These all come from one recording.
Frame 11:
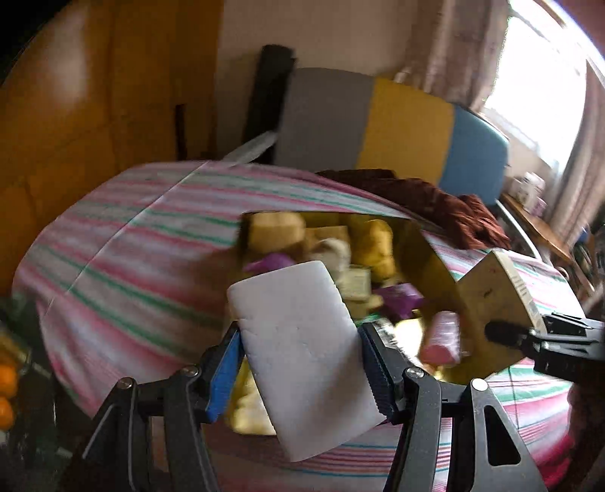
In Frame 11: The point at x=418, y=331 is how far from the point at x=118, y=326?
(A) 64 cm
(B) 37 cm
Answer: (B)
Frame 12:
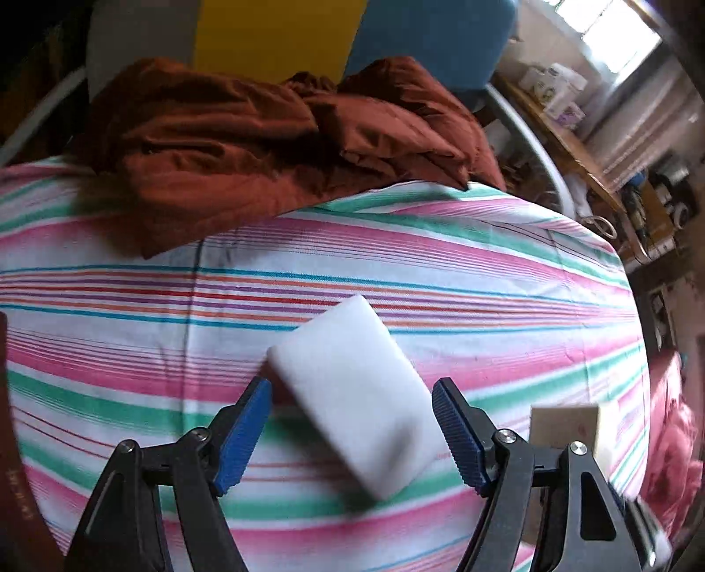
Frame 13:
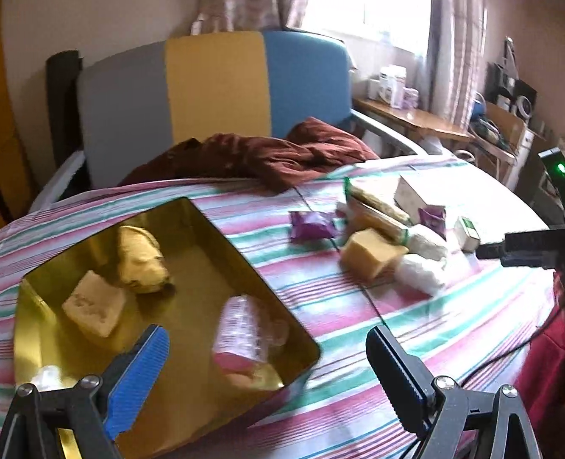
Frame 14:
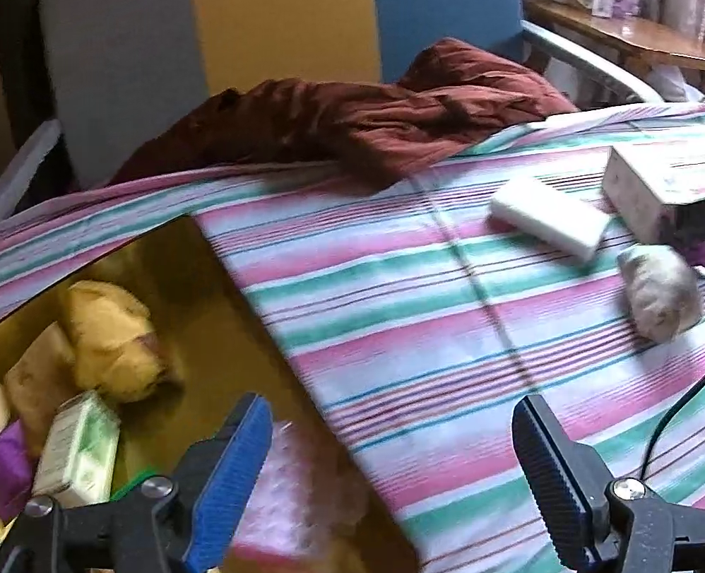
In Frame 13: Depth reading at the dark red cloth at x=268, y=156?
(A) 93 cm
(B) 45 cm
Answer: (B)
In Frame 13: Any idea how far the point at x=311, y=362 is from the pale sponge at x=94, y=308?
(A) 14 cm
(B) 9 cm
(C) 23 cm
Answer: (C)
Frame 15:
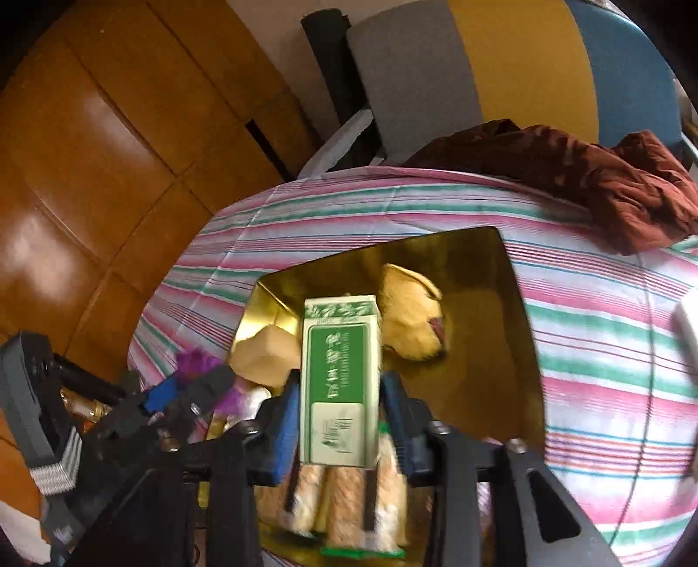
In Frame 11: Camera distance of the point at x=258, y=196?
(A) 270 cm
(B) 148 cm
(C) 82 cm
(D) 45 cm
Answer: (D)
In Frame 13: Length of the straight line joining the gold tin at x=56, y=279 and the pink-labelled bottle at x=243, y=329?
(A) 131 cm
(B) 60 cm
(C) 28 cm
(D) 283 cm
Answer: (C)
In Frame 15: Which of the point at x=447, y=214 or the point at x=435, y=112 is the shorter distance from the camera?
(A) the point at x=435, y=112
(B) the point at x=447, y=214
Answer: (B)
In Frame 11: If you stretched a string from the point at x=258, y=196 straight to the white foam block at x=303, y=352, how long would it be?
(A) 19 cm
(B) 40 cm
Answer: (B)
